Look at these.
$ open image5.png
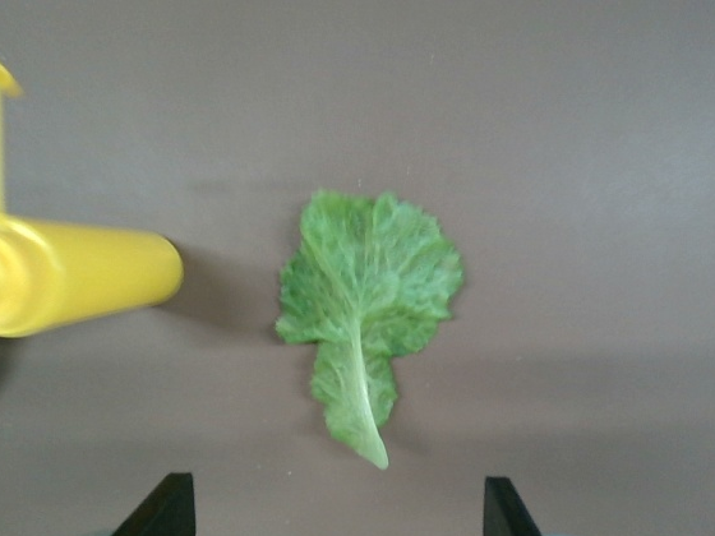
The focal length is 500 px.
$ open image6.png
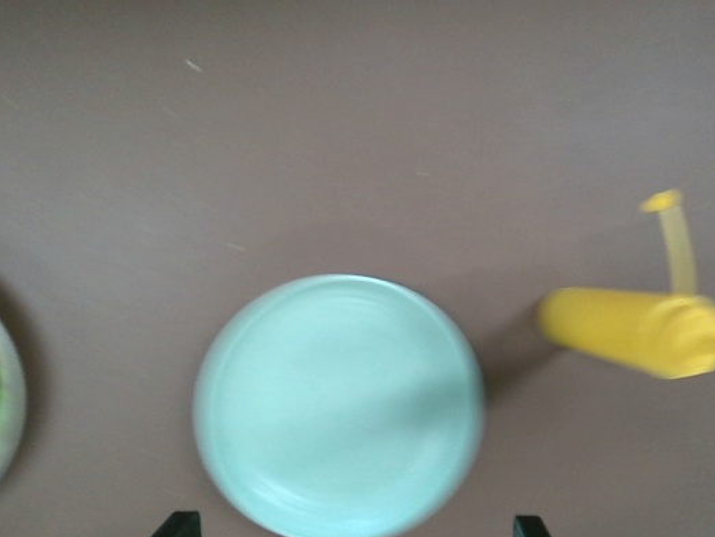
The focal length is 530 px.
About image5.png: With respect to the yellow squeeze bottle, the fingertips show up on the right side of the frame.
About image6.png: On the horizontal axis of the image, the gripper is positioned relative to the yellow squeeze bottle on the left.
